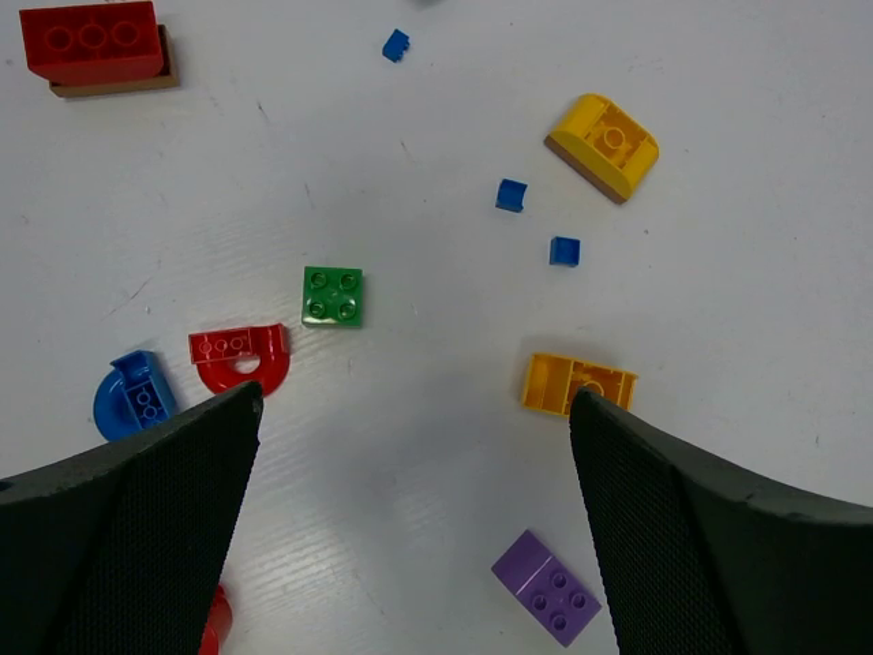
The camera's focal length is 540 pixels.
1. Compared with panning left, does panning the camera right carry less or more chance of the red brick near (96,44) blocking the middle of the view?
less
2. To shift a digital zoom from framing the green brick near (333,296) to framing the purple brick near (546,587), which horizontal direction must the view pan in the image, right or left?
right
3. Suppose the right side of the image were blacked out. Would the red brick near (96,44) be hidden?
no
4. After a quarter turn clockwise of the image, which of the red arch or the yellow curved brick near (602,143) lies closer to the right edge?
the yellow curved brick
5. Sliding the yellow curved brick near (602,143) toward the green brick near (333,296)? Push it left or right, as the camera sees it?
left
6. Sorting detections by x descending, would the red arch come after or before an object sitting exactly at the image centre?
after
